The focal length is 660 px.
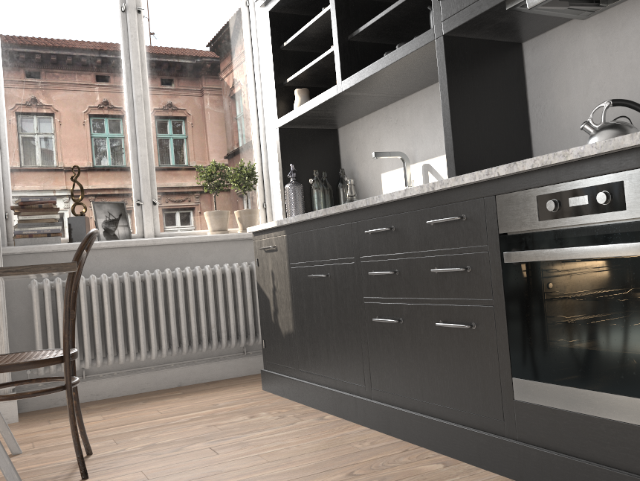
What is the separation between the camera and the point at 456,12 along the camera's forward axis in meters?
2.43

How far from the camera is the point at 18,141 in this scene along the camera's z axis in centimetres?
412

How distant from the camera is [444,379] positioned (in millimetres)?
2294

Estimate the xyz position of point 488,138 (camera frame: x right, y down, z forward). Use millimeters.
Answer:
(660, -400, 2573)

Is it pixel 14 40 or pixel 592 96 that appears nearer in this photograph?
pixel 592 96

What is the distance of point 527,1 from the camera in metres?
2.15

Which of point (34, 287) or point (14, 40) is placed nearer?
point (34, 287)

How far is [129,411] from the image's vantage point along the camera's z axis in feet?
11.7

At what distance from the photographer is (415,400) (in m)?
2.47

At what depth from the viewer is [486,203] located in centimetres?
205

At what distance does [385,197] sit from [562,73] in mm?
830

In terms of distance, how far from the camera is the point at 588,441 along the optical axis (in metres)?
1.75

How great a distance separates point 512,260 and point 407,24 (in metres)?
1.60

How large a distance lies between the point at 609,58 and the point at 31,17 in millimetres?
3493

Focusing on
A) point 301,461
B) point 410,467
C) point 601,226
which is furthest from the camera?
point 301,461

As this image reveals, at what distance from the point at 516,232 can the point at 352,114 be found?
1951 millimetres

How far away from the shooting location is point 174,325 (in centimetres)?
405

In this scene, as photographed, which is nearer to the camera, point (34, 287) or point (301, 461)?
point (301, 461)

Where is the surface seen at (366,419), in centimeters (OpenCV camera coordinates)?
(20, 75, 277)

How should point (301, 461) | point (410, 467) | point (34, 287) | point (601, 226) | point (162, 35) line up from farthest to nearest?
point (162, 35) → point (34, 287) → point (301, 461) → point (410, 467) → point (601, 226)

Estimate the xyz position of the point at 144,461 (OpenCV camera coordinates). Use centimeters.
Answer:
(-68, 86, 256)

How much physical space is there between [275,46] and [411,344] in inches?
88.0

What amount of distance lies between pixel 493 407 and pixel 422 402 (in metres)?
0.39
